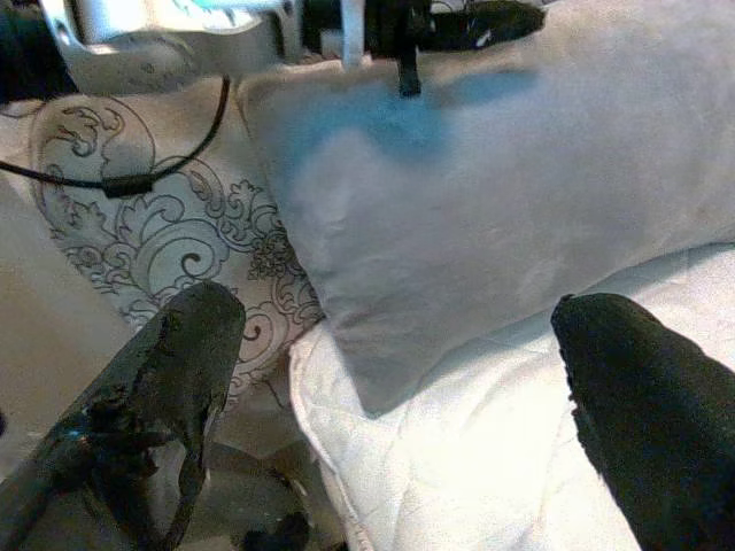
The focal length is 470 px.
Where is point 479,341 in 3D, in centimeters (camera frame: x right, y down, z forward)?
(9.3, 5.7, 38.2)

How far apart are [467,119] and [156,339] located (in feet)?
0.803

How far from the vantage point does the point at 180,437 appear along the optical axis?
2.70 inches

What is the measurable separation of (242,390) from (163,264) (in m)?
0.136

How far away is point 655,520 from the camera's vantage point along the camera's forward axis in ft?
0.226

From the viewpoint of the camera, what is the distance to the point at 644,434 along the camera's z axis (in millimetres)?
70

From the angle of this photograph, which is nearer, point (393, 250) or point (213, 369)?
point (213, 369)

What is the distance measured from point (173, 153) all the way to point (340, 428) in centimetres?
25.0

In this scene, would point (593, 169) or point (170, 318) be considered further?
point (593, 169)

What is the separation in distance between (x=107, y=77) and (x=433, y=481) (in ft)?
1.014

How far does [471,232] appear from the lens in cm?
28.6

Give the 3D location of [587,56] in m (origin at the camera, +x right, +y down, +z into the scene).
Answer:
(0.138, -0.135, 0.289)

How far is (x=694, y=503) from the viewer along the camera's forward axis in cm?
6.0

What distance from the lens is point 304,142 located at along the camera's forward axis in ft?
0.939

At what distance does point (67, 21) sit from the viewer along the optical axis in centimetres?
20.7

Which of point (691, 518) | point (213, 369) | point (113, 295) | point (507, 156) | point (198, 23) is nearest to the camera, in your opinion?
point (691, 518)

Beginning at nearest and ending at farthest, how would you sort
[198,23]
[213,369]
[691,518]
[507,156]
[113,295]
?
[691,518] < [213,369] < [198,23] < [507,156] < [113,295]

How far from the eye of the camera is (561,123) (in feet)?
0.933

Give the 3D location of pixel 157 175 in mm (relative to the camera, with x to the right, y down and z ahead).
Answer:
(-156, -73, 348)

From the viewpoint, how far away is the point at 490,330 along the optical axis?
31.9 centimetres

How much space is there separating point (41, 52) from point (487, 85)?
0.233 m

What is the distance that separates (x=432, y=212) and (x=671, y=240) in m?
0.193

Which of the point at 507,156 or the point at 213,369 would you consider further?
the point at 507,156
